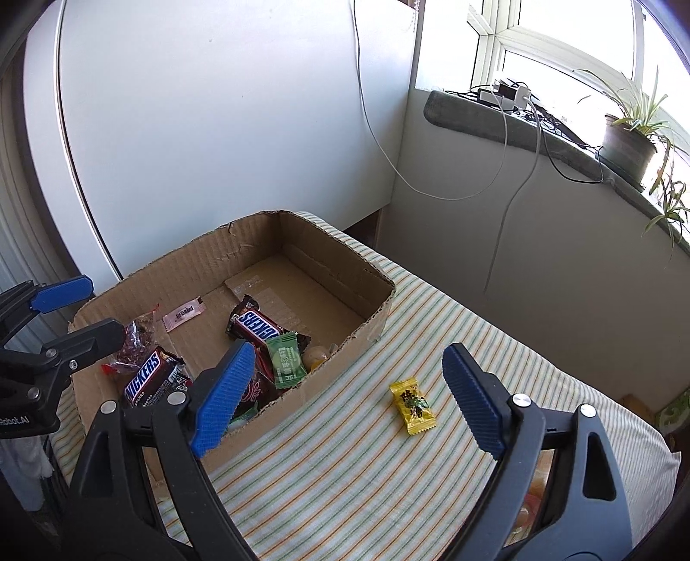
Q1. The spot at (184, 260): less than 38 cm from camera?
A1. Yep.

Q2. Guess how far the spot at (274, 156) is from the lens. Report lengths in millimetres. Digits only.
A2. 343

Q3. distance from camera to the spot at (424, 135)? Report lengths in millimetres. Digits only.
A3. 529

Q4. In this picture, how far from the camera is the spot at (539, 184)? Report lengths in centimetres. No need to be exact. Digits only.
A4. 40

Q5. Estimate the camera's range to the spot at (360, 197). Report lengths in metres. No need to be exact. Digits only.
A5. 0.57

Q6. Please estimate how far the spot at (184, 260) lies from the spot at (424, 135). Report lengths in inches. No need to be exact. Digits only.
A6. 21

